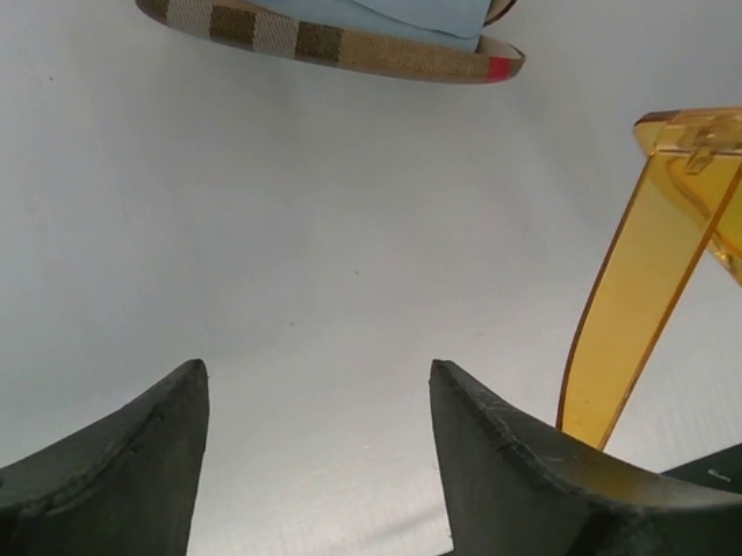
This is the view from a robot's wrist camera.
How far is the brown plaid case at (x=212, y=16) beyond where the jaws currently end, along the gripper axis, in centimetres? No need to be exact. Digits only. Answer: 14
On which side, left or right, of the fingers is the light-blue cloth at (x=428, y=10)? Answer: right
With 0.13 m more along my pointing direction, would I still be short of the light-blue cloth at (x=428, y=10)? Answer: Yes
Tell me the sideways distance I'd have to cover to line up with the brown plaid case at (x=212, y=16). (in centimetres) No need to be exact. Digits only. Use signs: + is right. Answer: -4
